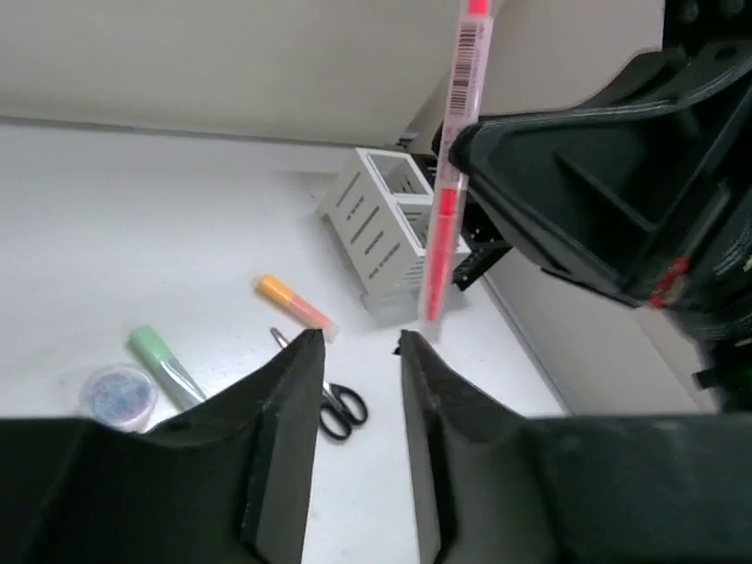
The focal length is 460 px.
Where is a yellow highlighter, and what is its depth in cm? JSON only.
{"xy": [270, 287], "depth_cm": 56.9}
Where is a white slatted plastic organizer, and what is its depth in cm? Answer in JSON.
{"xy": [377, 205], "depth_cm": 61.3}
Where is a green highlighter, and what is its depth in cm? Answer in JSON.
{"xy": [145, 341], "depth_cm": 45.4}
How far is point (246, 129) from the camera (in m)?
0.740
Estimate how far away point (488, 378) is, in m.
0.700
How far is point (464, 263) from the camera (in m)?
0.683
